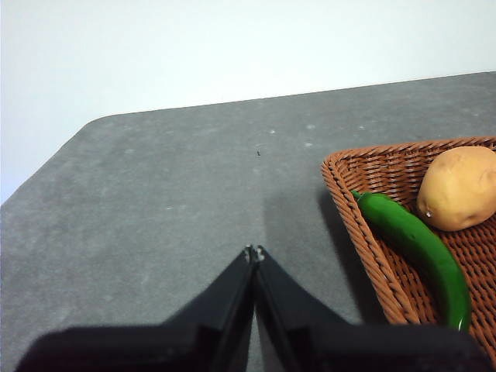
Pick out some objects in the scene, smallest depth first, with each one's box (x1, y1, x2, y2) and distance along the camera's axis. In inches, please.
green cucumber: [352, 191, 471, 331], 10.8 in
yellow potato: [417, 146, 496, 231], 11.0 in
brown wicker basket: [322, 136, 496, 367], 14.0 in

